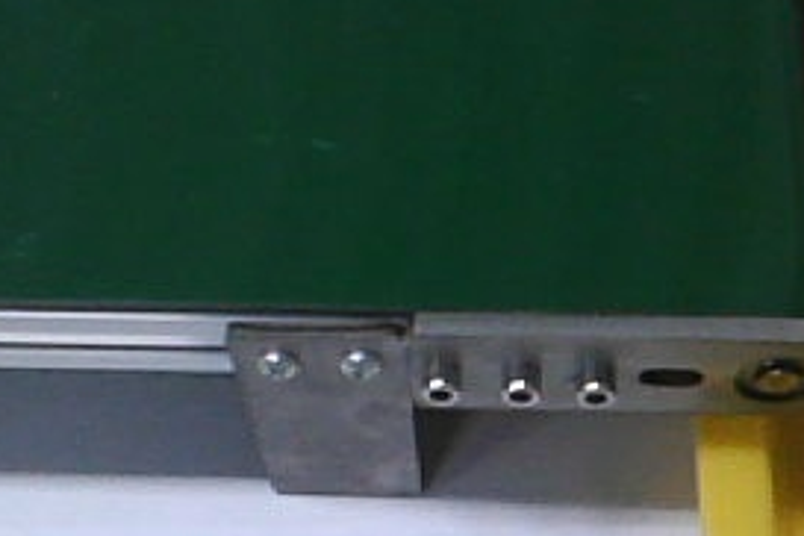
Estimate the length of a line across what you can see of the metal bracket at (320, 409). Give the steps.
Physical size ≈ 3.3 cm
Endpoints: (248, 409), (413, 409)
Size in the image = 413 - 248 = 165 px
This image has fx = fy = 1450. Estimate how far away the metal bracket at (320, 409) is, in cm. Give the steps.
Distance = focal length * physical size / size in the image = 1450 * 3.3 / 165 = 29.0 cm
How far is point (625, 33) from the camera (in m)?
0.293
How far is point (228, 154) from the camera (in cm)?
28.4
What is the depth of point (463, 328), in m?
0.263
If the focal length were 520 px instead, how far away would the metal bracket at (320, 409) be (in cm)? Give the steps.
Distance = focal length * physical size / size in the image = 520 * 3.3 / 165 = 10.4 cm
